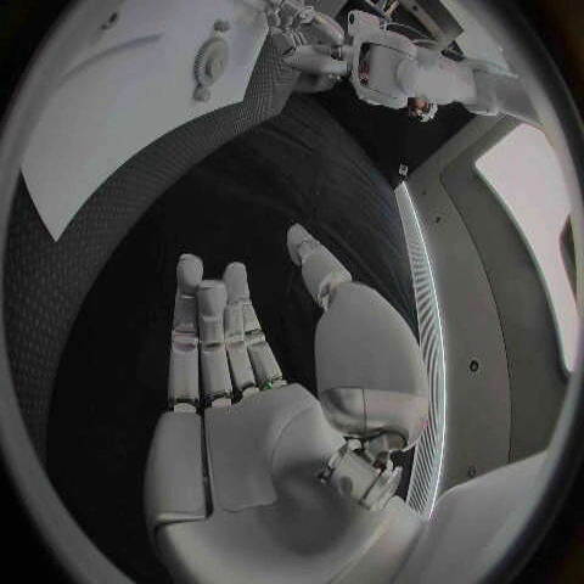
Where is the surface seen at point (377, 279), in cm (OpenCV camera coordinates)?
(70.7, -7.4, 116.5)

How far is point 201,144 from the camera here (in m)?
0.25

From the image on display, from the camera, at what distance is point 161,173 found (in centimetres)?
18.8

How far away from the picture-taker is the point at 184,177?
267 mm

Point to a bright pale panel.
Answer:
(535, 232)

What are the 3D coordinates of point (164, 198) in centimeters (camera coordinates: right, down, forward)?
(-22.8, -13.7, 23.5)

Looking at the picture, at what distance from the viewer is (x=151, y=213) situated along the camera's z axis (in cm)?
21.5

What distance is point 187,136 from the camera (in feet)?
0.65

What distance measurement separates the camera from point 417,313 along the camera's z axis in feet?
5.09

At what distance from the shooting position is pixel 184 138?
0.19m

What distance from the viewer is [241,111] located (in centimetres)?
30.5
